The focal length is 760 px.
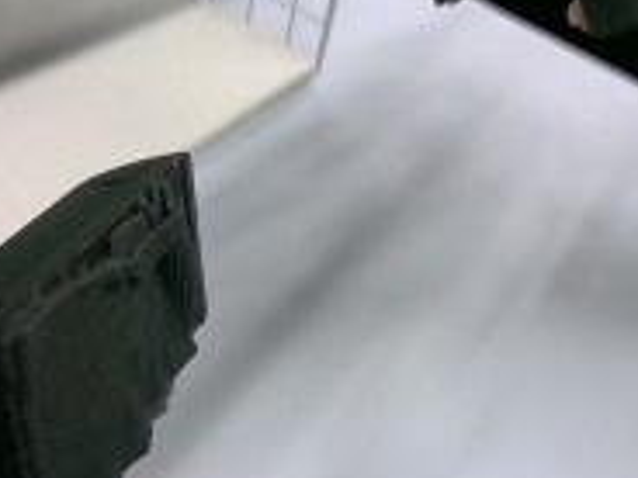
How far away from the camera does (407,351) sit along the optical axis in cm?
30.1

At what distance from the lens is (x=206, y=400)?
0.895 ft

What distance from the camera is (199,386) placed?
0.276m

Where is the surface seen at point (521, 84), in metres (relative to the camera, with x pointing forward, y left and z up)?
(0.459, -0.128, 0.098)

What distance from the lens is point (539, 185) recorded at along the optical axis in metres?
0.391

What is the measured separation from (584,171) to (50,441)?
1.255ft

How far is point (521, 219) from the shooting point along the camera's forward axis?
0.370m

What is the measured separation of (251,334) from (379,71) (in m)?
0.203

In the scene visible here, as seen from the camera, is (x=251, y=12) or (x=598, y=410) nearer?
(x=598, y=410)

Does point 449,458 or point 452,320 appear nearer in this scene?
point 449,458

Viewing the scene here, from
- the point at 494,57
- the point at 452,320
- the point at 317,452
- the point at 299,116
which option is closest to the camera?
the point at 317,452

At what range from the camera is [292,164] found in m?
0.364

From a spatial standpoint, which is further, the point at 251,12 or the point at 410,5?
the point at 410,5

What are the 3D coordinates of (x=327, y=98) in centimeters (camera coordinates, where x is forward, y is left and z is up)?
(40.6, -0.5, 7.6)

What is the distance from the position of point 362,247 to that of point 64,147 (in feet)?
0.418

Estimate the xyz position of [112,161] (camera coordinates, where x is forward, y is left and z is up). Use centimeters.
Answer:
(32.3, 8.2, 3.2)

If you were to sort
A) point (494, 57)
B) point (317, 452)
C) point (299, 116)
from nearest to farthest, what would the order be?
point (317, 452) → point (299, 116) → point (494, 57)

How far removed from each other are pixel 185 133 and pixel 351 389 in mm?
137

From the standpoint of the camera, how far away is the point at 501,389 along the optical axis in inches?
11.67

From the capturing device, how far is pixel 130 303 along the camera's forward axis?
0.267 ft

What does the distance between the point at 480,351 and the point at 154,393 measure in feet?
0.778

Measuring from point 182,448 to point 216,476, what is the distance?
15 mm

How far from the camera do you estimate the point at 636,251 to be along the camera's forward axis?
0.370 meters
